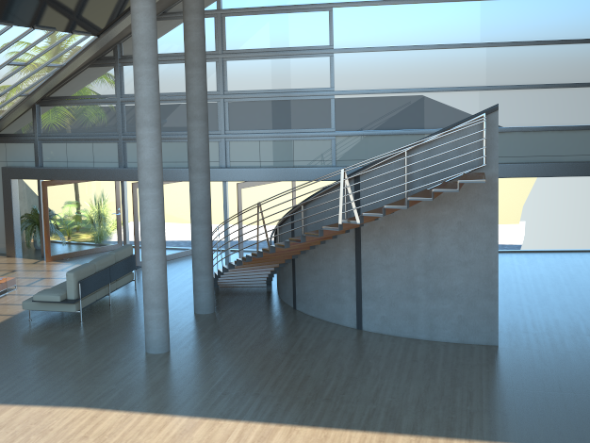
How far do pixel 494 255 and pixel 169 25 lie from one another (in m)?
9.46

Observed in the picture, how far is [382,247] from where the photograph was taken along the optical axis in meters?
13.4

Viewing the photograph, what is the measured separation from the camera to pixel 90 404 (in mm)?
10701

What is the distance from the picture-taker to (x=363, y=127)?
59.3ft

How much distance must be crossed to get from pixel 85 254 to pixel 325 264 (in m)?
8.61

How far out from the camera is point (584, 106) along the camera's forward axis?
1782 centimetres

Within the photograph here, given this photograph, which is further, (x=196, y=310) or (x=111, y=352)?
(x=196, y=310)

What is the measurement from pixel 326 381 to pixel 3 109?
1133 centimetres

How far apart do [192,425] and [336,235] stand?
15.8ft

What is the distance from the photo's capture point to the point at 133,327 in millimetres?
14200

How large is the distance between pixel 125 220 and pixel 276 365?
842 centimetres

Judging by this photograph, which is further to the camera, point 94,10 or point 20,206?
point 20,206

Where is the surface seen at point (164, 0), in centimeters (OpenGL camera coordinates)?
(-281, 477, -1768)

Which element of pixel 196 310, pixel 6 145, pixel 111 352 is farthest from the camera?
pixel 6 145

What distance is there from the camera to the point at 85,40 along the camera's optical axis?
56.3 ft

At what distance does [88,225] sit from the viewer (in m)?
20.7

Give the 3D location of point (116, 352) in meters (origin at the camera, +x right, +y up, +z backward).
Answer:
(-2.75, -2.03, -12.82)

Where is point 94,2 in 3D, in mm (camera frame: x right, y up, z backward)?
(-3742, 4100, -15240)

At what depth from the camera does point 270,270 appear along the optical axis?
15.5 meters

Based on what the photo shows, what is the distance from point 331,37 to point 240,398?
371 inches

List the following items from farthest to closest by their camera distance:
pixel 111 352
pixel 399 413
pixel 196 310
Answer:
pixel 196 310 > pixel 111 352 > pixel 399 413

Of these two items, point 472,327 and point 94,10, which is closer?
point 472,327

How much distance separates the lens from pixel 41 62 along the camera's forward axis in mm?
17031
